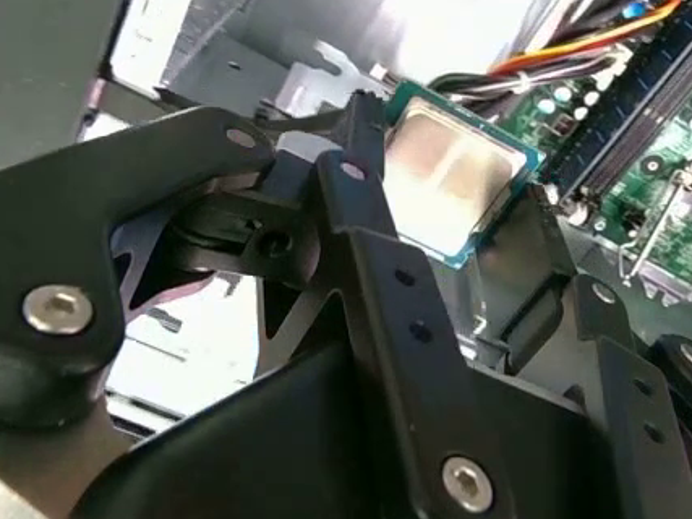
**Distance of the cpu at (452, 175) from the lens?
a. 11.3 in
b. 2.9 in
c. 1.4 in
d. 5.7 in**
d.

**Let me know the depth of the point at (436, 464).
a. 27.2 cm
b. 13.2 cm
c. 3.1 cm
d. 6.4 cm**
d.

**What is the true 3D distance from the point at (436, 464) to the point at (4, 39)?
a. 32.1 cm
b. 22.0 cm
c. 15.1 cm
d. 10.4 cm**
c.

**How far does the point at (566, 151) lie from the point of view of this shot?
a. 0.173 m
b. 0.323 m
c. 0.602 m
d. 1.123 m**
b.

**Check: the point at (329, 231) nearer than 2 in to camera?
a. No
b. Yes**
a.

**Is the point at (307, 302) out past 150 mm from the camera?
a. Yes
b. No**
b.

